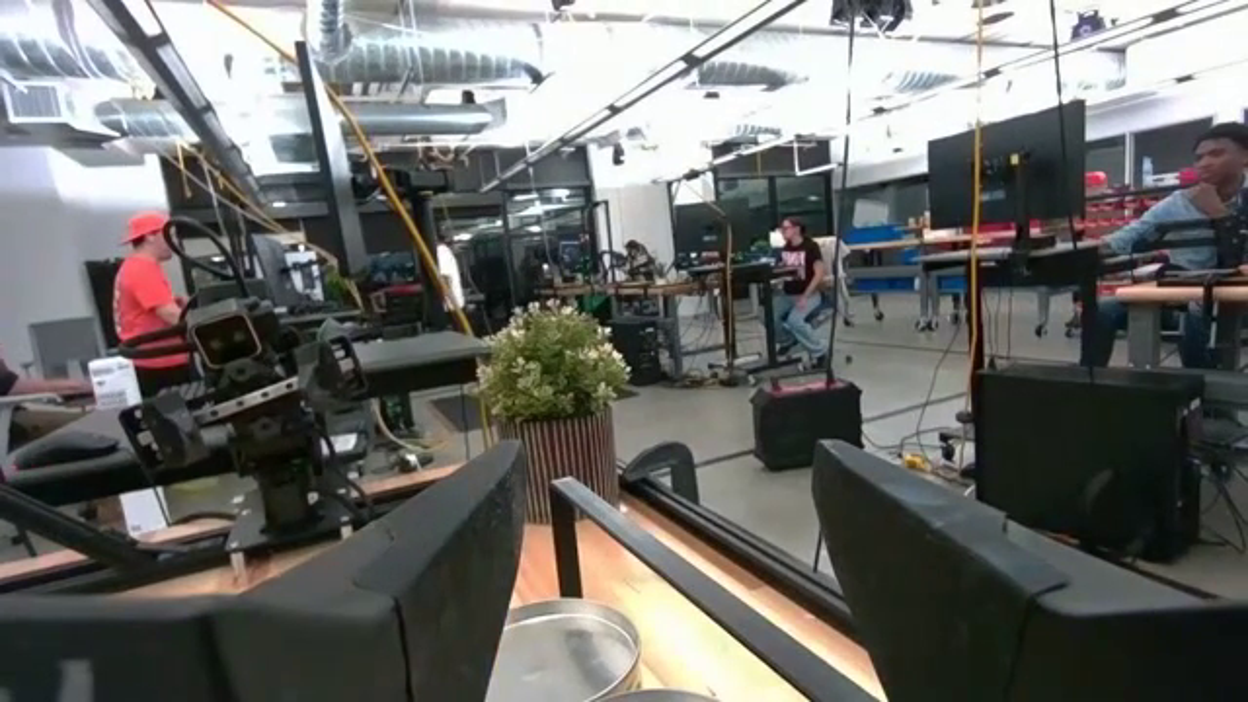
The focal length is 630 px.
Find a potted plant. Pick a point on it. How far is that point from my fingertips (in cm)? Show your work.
Where the fingertips would meet: at (680, 463), depth: about 10.9 cm
Potted plant: at (552, 379), depth: about 65.6 cm
Forward = object depth - fingertip depth = 65.6 - 10.9 = 54.7 cm
Right of the fingertips: about -7.9 cm
Down from the fingertips: about 0.6 cm
Straight-line distance = sqrt(forward^2 + right^2 + down^2) = sqrt(54.7^2 + (-7.9)^2 + 0.6^2) = 55.3 cm
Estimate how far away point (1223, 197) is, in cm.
243.3
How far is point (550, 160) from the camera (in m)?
5.37
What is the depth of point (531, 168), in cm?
534.8
